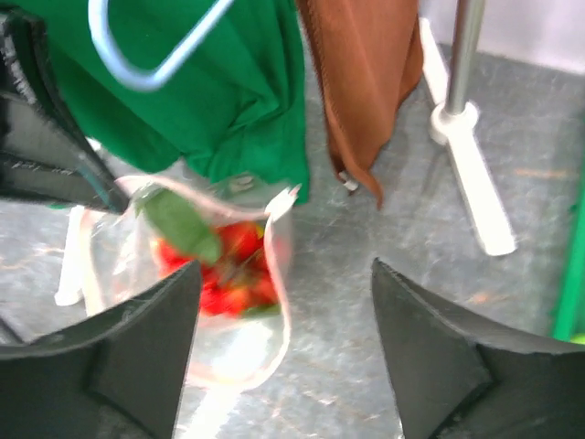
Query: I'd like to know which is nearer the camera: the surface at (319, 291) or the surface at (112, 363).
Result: the surface at (112, 363)
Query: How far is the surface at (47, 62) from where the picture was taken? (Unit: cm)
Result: approximately 20.5 cm
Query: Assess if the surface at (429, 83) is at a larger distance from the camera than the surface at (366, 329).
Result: yes
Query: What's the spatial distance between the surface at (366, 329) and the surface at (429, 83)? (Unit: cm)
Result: approximately 34.6 cm
